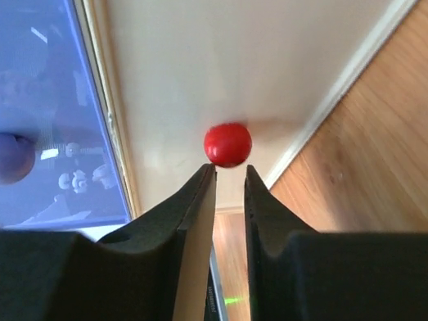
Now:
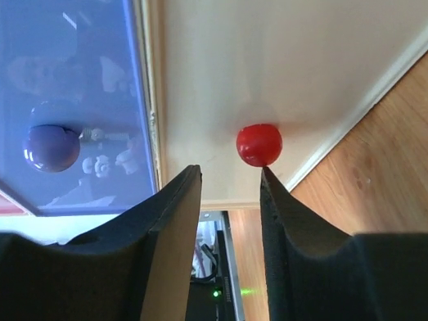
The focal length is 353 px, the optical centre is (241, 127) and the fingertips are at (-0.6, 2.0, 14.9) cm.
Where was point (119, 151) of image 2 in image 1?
[95, 165]
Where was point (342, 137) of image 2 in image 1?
[313, 131]
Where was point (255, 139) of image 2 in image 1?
[223, 139]
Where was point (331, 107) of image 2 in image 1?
[299, 101]
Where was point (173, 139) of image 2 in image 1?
[138, 144]
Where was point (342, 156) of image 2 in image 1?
[314, 152]
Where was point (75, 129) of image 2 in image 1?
[29, 137]
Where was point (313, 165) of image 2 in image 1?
[286, 162]
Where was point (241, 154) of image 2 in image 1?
[209, 156]
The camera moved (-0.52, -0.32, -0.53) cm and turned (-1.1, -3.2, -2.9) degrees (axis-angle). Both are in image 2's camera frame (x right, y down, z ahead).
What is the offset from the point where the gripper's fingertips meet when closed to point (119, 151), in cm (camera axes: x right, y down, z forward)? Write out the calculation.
Same point in image 1: (95, 165)
Lens distortion: small
Without the rotation = (95, 165) rotated by (1.1, 3.2, 2.9) degrees = (116, 151)
Disparity in x = 116 - 119 = -3 px, too small to triangulate
Depth by eye ≈ 14.7 cm
Right of the camera = (x - centre x) · depth / focal length = (119 - 241) · 14.7 / 353 = -5.1 cm
Down from the camera = (y - centre y) · depth / focal length = (151 - 127) · 14.7 / 353 = 1.0 cm
From the fingertips = (right, down, depth) - fingertips = (-5.1, 1.0, 14.7) - (-0.6, 2.0, 14.9) = (-4.5, -1.0, -0.2) cm
If I closed now, would that point be between the fingertips? maybe
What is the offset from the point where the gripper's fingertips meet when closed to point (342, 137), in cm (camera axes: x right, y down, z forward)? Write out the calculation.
Same point in image 1: (313, 131)
Lens distortion: small
Without the rotation = (313, 131) rotated by (1.1, 3.2, 2.9) degrees = (334, 128)
Disparity in y = 128 - 137 = -9 px, too small to triangulate
Depth by eye ≈ 14.9 cm
Right of the camera = (x - centre x) · depth / focal length = (342 - 241) · 14.9 / 353 = 4.3 cm
Down from the camera = (y - centre y) · depth / focal length = (137 - 127) · 14.9 / 353 = 0.4 cm
From the fingertips = (right, down, depth) - fingertips = (4.3, 0.4, 14.9) - (-0.6, 2.0, 14.9) = (4.9, -1.6, 0.0) cm
If I closed now, would that point be between the fingertips? maybe
